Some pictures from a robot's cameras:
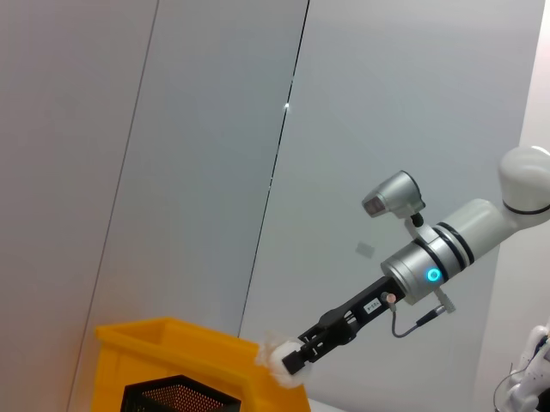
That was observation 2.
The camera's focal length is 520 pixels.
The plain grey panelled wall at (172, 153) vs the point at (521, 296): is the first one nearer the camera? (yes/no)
yes
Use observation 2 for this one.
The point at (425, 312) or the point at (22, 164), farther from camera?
the point at (425, 312)
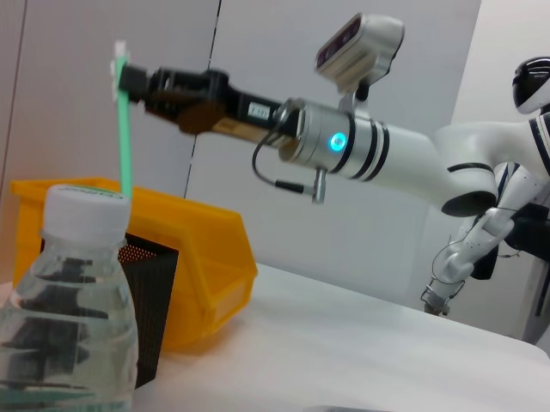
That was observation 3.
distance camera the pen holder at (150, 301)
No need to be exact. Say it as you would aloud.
forty centimetres
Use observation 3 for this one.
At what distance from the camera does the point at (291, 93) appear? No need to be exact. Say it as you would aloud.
eighty-five centimetres
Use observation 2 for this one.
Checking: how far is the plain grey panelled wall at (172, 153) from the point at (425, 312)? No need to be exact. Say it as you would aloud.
forty-eight centimetres
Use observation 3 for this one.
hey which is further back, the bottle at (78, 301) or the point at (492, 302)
the point at (492, 302)
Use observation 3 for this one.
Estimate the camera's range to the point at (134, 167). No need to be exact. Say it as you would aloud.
seventy-five centimetres
